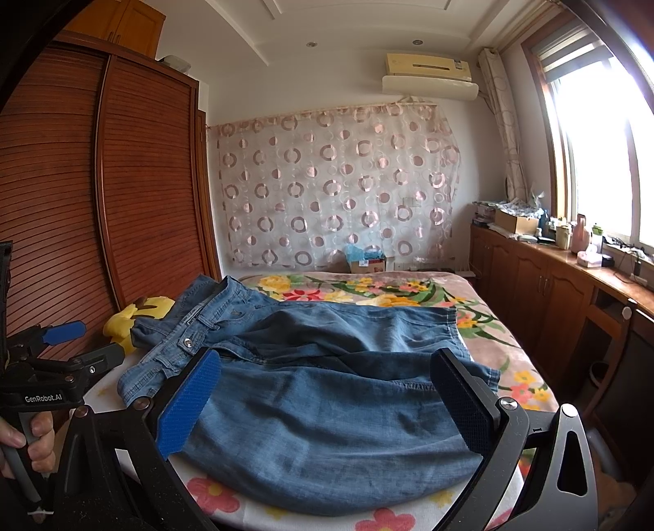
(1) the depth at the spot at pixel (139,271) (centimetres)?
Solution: 86.6 centimetres
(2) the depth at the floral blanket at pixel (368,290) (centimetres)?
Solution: 131.8 centimetres
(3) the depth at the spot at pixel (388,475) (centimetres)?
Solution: 17.5 centimetres
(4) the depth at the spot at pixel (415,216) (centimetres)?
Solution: 199.6 centimetres
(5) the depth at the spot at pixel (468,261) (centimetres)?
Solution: 203.6 centimetres
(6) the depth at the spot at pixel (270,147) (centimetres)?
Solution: 197.5 centimetres
